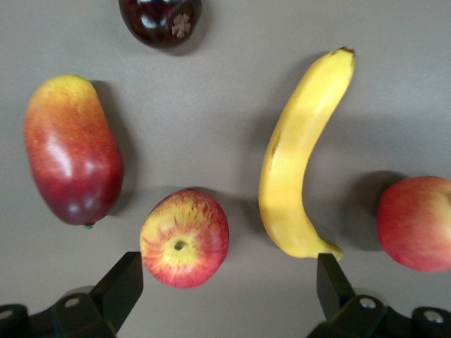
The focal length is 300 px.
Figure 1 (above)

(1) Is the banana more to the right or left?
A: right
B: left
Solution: A: right
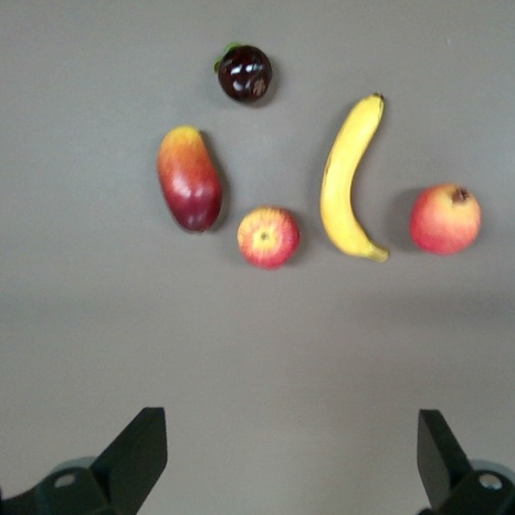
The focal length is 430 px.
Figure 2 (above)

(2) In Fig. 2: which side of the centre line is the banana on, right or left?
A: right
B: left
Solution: A: right
